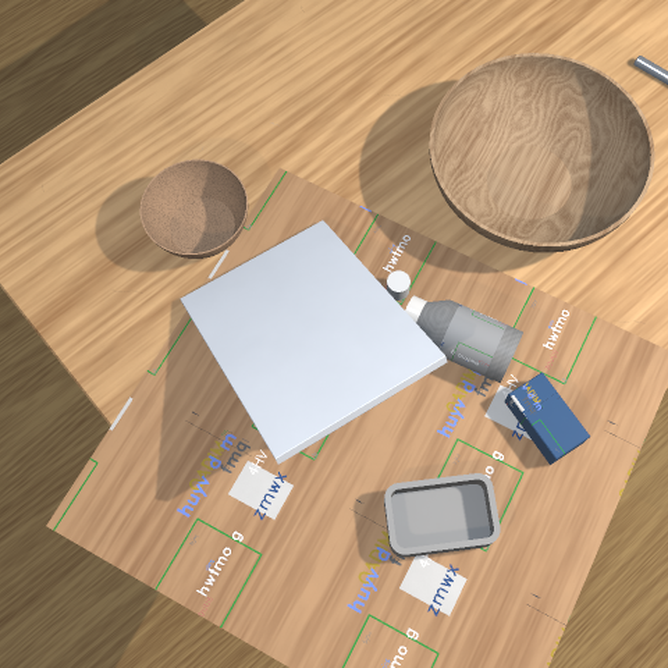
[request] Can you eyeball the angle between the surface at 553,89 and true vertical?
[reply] 39°
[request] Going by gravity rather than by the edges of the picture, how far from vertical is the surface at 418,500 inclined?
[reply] 90°
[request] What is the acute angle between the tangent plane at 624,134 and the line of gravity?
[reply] 32°
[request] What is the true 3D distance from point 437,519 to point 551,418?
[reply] 12.8 centimetres
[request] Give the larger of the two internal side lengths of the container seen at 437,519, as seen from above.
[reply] 7.9 centimetres
